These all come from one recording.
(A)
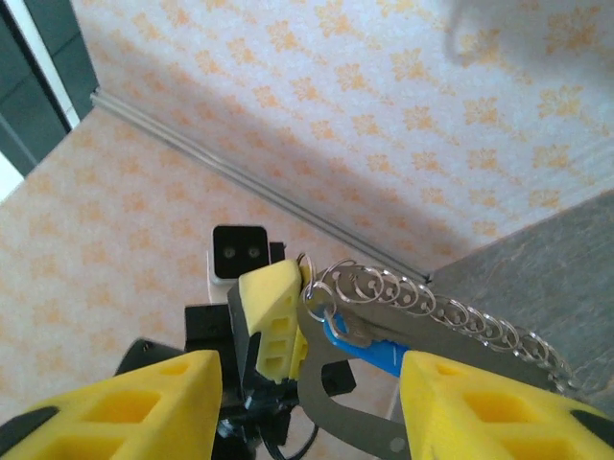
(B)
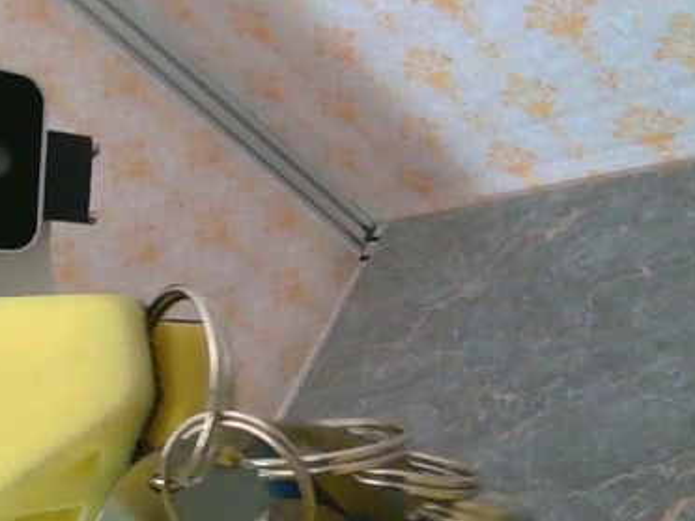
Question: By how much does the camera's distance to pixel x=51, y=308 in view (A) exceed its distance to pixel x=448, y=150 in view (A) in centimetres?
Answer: Measured from the camera, pixel x=51, y=308 in view (A) sits behind pixel x=448, y=150 in view (A) by 13.0 cm.

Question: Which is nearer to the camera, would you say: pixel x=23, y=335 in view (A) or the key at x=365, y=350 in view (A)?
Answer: Between pixel x=23, y=335 in view (A) and the key at x=365, y=350 in view (A), the one that comes first in depth is the key at x=365, y=350 in view (A).

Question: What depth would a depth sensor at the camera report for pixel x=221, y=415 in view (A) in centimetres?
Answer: Pixel x=221, y=415 in view (A) has a depth from the camera of 21.8 cm.

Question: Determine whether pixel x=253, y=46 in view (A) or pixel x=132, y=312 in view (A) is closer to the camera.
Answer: For pixel x=253, y=46 in view (A) versus pixel x=132, y=312 in view (A), closer to the camera is pixel x=253, y=46 in view (A).

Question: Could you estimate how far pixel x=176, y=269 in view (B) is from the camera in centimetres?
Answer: The camera depth at pixel x=176, y=269 in view (B) is 83.1 cm.

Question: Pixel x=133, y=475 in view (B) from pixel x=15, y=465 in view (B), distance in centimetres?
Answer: Straight-line distance, pixel x=133, y=475 in view (B) to pixel x=15, y=465 in view (B): 1.4 cm.

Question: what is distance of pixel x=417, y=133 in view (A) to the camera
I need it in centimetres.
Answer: Along the camera's viewing axis, pixel x=417, y=133 in view (A) is 61.5 cm out.

